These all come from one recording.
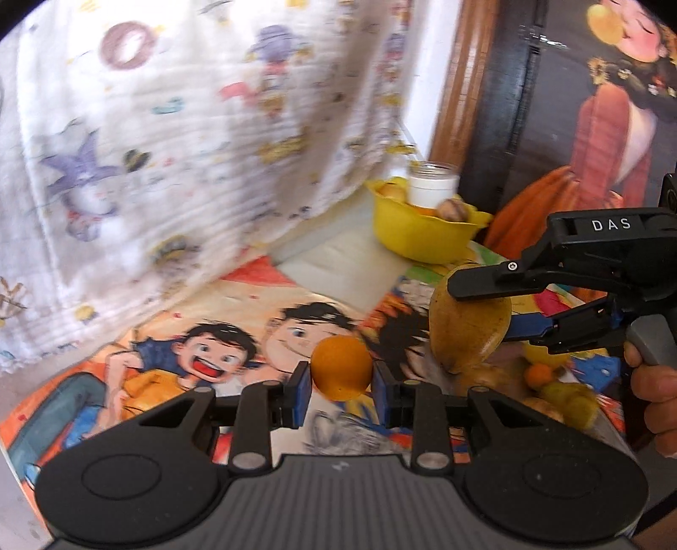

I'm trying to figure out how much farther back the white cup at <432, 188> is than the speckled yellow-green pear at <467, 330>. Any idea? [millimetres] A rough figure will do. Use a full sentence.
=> Behind the speckled yellow-green pear at <467, 330>, at a greater camera distance, sits the white cup at <432, 188>, by 275 millimetres.
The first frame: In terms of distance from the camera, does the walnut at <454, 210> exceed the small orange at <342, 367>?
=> Yes
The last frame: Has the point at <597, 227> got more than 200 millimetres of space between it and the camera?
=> No
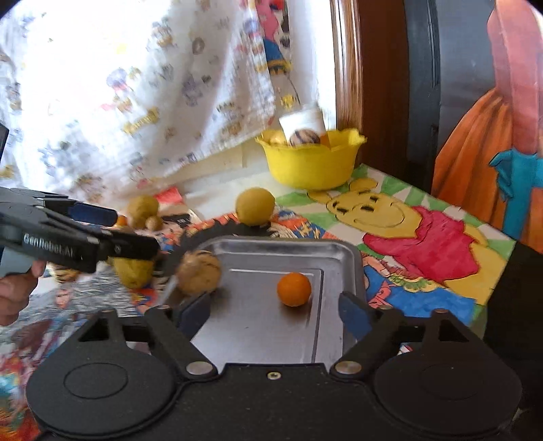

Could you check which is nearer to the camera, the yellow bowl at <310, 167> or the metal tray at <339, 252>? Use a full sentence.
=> Of the two, the yellow bowl at <310, 167> and the metal tray at <339, 252>, the one nearest the camera is the metal tray.
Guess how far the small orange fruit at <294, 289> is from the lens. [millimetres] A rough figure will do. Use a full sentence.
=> The photo places the small orange fruit at <294, 289> at a depth of 228 millimetres.
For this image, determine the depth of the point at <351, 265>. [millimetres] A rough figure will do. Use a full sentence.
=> The camera is separated from the point at <351, 265> by 264 millimetres.
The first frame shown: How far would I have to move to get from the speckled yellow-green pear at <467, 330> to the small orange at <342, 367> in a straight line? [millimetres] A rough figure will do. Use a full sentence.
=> A straight line from the speckled yellow-green pear at <467, 330> to the small orange at <342, 367> would be 75 millimetres long.
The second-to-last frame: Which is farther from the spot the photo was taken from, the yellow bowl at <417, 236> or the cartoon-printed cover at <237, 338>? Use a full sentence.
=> Depth comparison of the yellow bowl at <417, 236> and the cartoon-printed cover at <237, 338>: the farther is the yellow bowl.
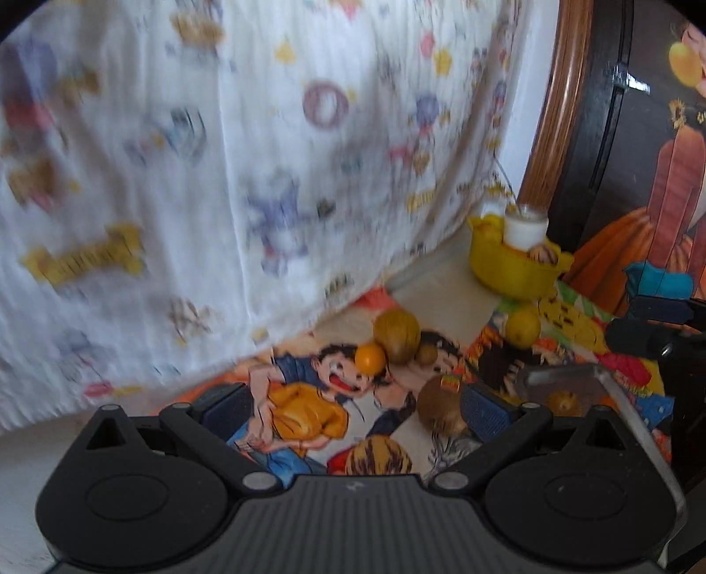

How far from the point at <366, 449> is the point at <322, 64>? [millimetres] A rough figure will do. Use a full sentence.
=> The segment joining the point at <322, 64> and the point at <366, 449> has a length of 264 millimetres.
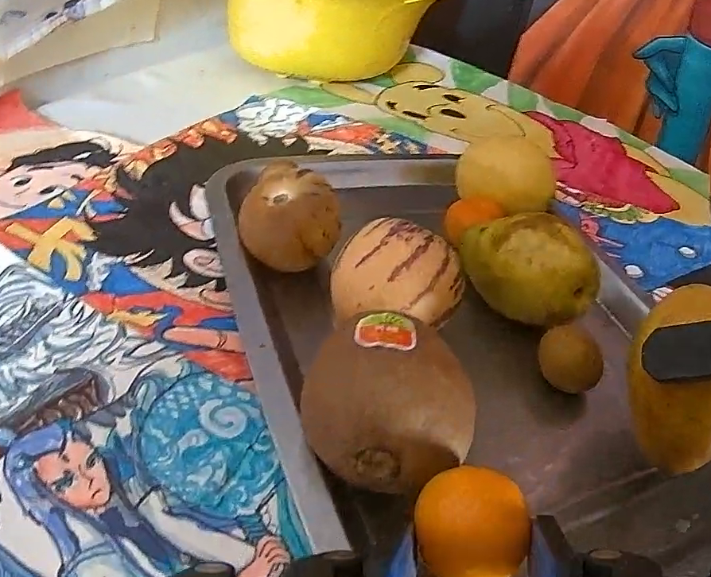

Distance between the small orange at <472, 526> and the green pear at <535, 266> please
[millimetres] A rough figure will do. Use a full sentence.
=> Going straight from the small orange at <472, 526> to the green pear at <535, 266> covers 138 millimetres.
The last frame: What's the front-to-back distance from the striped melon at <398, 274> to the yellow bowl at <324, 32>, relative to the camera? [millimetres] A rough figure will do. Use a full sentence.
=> The depth of the yellow bowl at <324, 32> minus the depth of the striped melon at <398, 274> comes out to 238 millimetres.
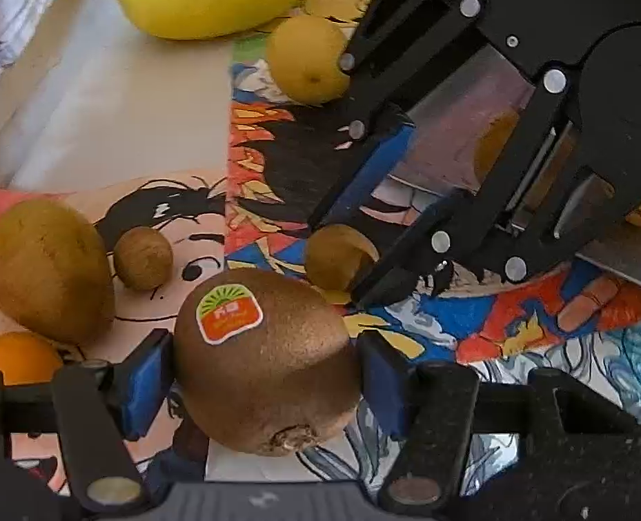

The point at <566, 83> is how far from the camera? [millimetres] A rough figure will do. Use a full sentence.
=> Along the camera's viewing axis, the point at <566, 83> is 129 millimetres out.
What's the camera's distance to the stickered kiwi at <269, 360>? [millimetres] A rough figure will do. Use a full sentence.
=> The range from the camera to the stickered kiwi at <269, 360> is 133 millimetres.
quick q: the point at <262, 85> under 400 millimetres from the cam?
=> Yes
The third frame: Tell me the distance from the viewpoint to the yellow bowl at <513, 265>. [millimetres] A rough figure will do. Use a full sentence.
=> The z-distance from the camera to the yellow bowl at <513, 265> is 482 millimetres.
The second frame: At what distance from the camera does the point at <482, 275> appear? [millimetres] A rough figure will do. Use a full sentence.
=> Along the camera's viewing axis, the point at <482, 275> is 236 millimetres out.
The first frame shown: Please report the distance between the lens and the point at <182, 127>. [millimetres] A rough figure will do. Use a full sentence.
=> The point at <182, 127> appears at a camera distance of 164 millimetres.
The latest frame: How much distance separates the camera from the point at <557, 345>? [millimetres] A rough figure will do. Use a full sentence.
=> Along the camera's viewing axis, the point at <557, 345> is 179 millimetres out.
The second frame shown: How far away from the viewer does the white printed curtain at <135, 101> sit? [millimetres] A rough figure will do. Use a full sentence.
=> The estimated depth of the white printed curtain at <135, 101> from the camera is 335 millimetres.
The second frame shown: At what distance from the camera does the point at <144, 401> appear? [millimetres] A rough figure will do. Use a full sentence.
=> The point at <144, 401> lies at roughly 40 millimetres from the camera.
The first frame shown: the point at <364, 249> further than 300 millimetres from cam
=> Yes
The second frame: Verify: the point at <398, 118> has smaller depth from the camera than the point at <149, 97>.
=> No
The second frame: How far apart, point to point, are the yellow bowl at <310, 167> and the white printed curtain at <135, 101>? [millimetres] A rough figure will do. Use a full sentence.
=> A straight line from the yellow bowl at <310, 167> to the white printed curtain at <135, 101> would be 322 millimetres long.
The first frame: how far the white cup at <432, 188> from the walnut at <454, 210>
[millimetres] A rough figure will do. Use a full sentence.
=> The walnut at <454, 210> lies at a distance from the white cup at <432, 188> of about 50 millimetres.
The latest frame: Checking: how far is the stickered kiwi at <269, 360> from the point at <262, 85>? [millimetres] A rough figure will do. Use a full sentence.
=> The vector from the stickered kiwi at <269, 360> to the point at <262, 85> has a length of 250 millimetres.
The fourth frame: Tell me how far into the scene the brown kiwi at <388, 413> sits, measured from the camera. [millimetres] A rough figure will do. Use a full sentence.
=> The brown kiwi at <388, 413> lies at roughly 160 millimetres from the camera.
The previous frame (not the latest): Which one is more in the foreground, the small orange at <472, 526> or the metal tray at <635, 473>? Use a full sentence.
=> When the small orange at <472, 526> and the metal tray at <635, 473> are compared by distance to the camera, the closer is the small orange.
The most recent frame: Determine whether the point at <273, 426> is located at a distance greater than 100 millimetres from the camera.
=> Yes
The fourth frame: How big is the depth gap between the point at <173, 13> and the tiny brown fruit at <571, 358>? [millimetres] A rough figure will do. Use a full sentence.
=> The distance from the camera to the point at <173, 13> exceeds that to the tiny brown fruit at <571, 358> by 285 millimetres.
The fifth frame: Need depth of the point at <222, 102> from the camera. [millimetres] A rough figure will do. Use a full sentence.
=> The photo places the point at <222, 102> at a depth of 323 millimetres.
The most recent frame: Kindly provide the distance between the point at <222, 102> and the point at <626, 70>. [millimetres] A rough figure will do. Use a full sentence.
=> distance from the point at <222, 102> to the point at <626, 70> is roughly 262 millimetres
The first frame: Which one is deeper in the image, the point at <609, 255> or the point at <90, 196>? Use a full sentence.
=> Checking the point at <90, 196> against the point at <609, 255>, the farther from the camera turns out to be the point at <90, 196>.
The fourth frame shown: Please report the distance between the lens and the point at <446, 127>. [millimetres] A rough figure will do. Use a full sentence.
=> Measured from the camera, the point at <446, 127> is 473 millimetres away.
